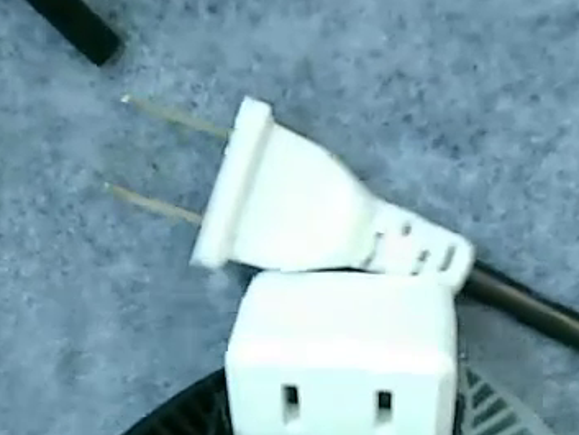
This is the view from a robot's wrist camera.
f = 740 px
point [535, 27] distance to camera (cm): 10.5
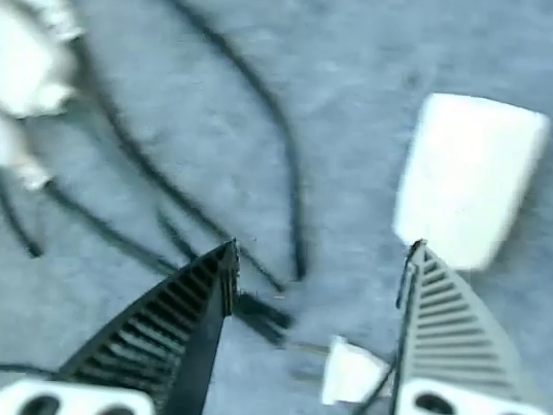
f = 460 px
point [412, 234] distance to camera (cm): 15.7
